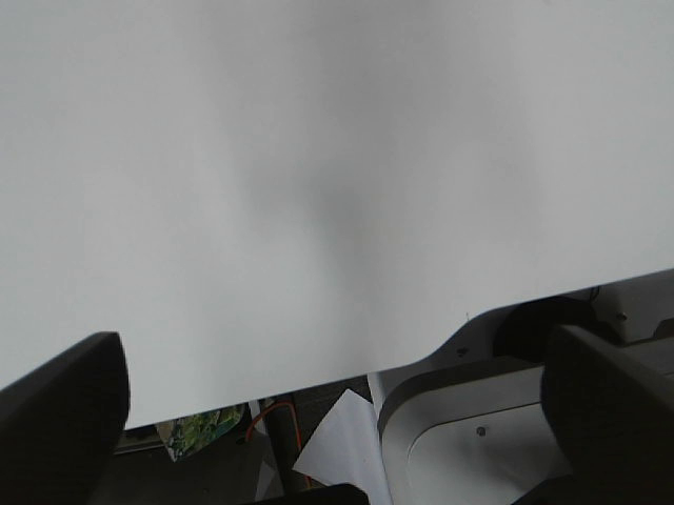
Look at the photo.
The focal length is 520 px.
Comparing how far the point at 86,479 and the point at 303,65 are from the camera, the farther is the point at 303,65.
Taking depth into account, the point at 303,65 and the point at 562,98 are 14.7 cm apart.
The photo places the point at 108,190 at a depth of 30.0 cm.
